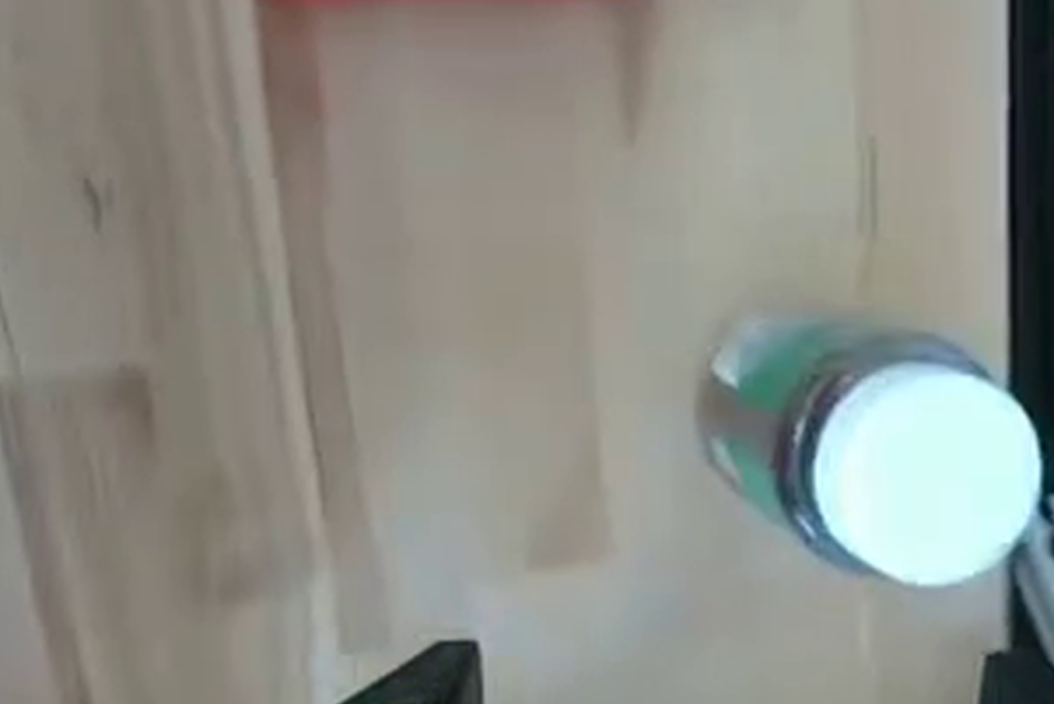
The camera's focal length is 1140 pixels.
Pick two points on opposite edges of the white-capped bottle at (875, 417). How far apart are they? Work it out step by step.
True span ≈ 6.2 cm
Edge pixels: (843, 568), (894, 329)
Span in pixels = sqrt((894 - 843)^2 + (568 - 329)^2) = 244 px
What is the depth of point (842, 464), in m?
0.265
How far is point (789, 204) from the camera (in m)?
0.357
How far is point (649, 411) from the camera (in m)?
0.364
